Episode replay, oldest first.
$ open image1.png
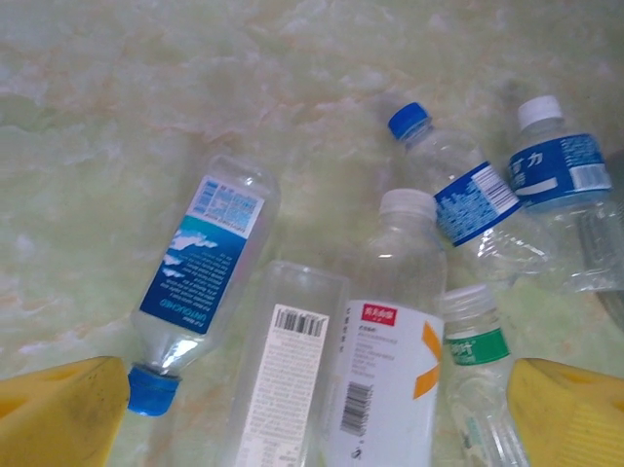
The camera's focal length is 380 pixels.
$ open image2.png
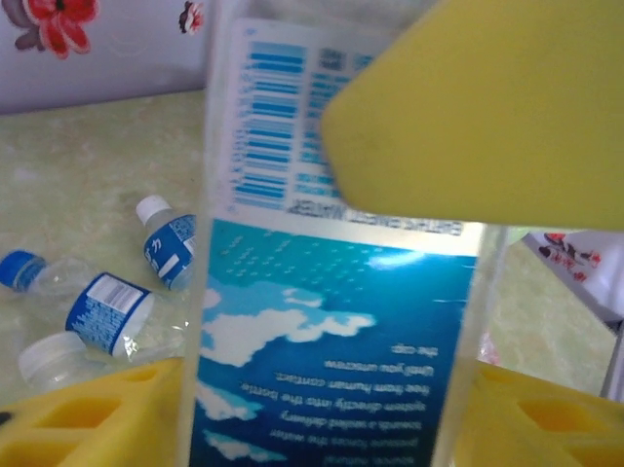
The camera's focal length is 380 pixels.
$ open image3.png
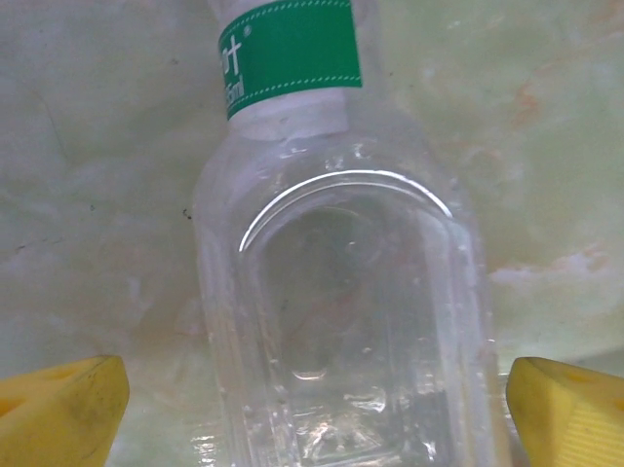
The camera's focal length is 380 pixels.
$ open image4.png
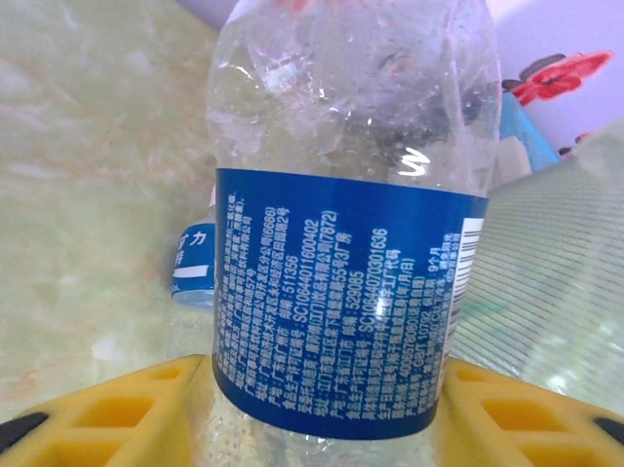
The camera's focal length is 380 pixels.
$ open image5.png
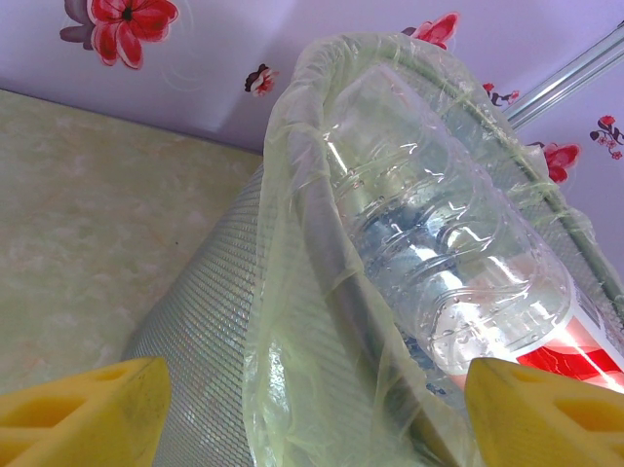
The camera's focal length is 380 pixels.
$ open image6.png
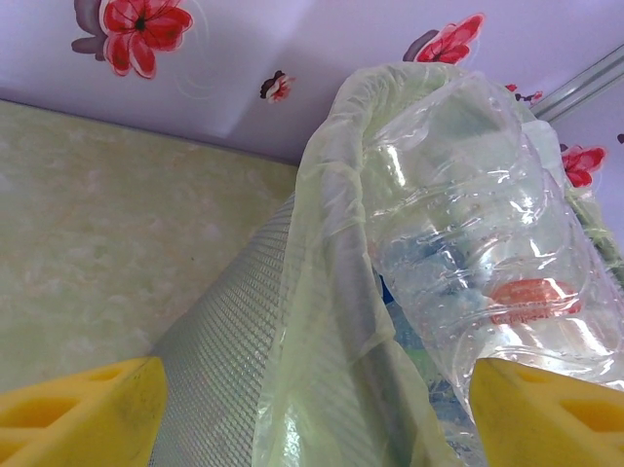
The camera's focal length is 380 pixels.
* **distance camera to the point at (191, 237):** 15.4 in
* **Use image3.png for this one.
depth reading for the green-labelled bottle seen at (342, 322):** 4.9 in
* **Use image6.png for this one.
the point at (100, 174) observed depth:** 14.3 in
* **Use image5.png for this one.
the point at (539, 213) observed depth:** 11.0 in
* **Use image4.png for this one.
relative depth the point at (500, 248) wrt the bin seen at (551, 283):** 1.3 in
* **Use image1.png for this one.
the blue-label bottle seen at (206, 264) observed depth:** 8.9 in
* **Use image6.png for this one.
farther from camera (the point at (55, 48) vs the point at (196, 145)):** the point at (196, 145)
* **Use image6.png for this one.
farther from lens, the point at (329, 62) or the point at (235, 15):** the point at (329, 62)
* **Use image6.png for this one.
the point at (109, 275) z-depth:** 12.8 in
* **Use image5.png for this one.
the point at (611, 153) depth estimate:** 22.8 in
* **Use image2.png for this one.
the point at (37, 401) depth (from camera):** 2.7 in
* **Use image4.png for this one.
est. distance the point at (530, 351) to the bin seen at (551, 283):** 1.1 in
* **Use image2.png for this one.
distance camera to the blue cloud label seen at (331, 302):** 2.4 in
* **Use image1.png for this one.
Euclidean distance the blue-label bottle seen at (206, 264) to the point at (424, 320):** 5.3 in
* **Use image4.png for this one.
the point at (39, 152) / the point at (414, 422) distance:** 10.4 in
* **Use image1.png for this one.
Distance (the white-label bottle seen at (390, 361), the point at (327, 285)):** 2.2 in
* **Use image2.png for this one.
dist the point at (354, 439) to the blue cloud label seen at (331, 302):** 1.0 in
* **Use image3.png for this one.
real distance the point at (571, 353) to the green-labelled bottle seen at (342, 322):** 3.1 in
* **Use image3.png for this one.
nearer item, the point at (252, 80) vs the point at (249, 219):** the point at (252, 80)
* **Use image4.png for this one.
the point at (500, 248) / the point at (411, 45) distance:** 5.7 in
